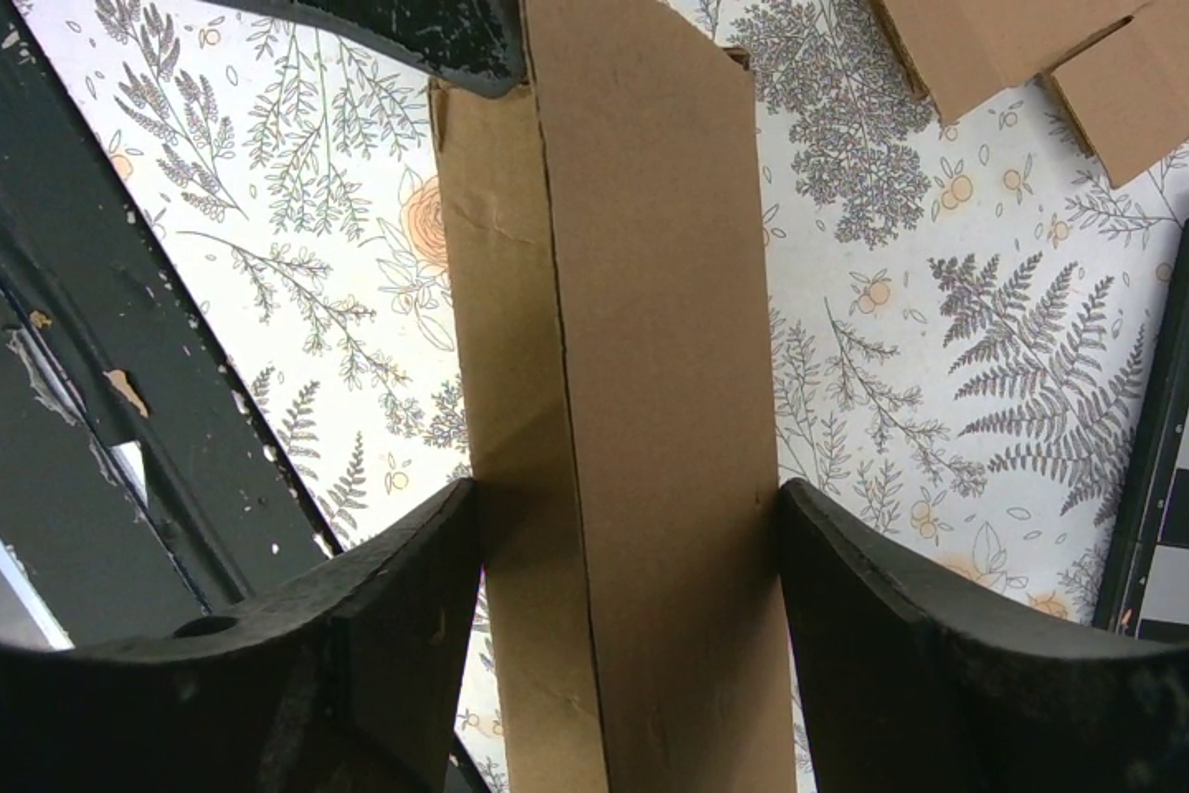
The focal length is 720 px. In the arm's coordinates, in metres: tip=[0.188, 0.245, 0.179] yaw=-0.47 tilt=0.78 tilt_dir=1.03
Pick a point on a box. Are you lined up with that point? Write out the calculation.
Box: at (600, 164)
Going straight down, the gripper lands at: (630, 492)
Offset right in the image ≈ -0.007 m
Offset up in the image ≈ 0.057 m
Image right, in the arm's axes = (cos(yaw), sin(yaw)) = (cos(-0.47), sin(-0.47)) = (0.892, -0.453)
Image up, in the arm's axes = (-sin(yaw), cos(yaw)) = (0.453, 0.892)
Move = offset right * image right + offset up * image up = -0.007 * (0.892, -0.453) + 0.057 * (0.453, 0.892) = (0.020, 0.054) m
Target = tip + move = (0.188, 0.245) + (0.020, 0.054) = (0.208, 0.299) m
Distance to move = sqrt(0.020^2 + 0.054^2) = 0.058 m
Lined up (within 0.02 m)? 0.058 >= 0.02, so no
